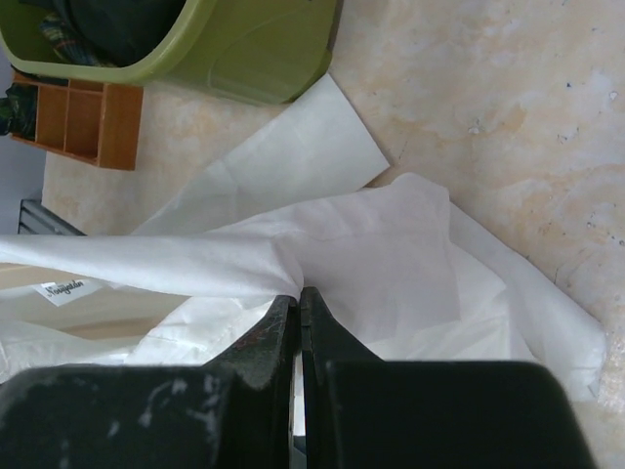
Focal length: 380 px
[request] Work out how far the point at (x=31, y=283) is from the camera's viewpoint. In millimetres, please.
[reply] Its depth is about 211 millimetres.
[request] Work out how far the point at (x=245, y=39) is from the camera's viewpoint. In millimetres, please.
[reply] Its depth is about 248 millimetres.
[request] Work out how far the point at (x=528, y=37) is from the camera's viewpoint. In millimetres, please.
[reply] Its depth is about 264 millimetres.
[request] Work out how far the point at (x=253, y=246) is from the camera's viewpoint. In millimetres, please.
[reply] Its depth is about 156 millimetres.
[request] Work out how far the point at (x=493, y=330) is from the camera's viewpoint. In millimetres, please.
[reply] Its depth is about 267 millimetres.
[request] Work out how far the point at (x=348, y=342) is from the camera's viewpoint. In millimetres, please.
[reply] Its depth is about 87 millimetres.
